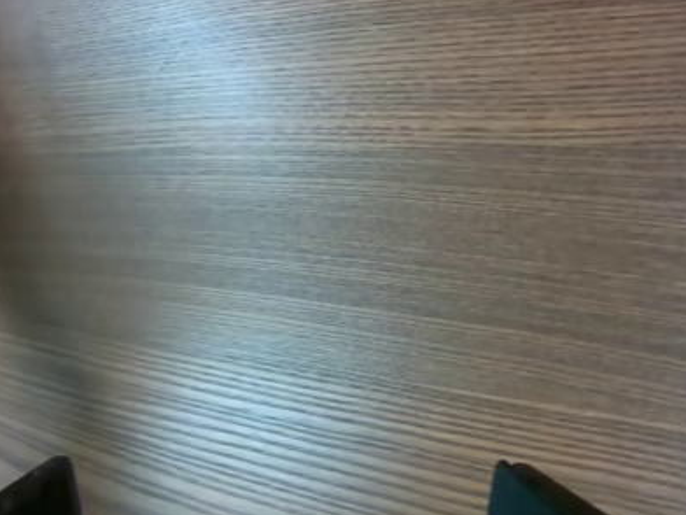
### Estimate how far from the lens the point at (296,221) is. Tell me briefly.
About 29.6 cm.

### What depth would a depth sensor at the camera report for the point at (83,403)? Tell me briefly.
Close to 38.9 cm.

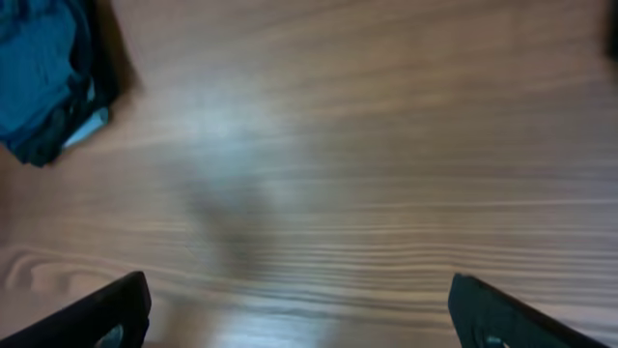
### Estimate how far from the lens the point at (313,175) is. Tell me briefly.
About 43.1 cm.

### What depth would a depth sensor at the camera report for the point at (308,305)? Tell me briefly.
Close to 41.9 cm.

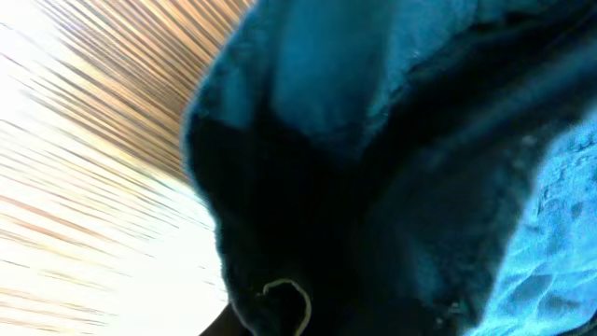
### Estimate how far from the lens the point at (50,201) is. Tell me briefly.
About 7.4 cm.

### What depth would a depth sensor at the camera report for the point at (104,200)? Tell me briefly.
Close to 8.0 cm.

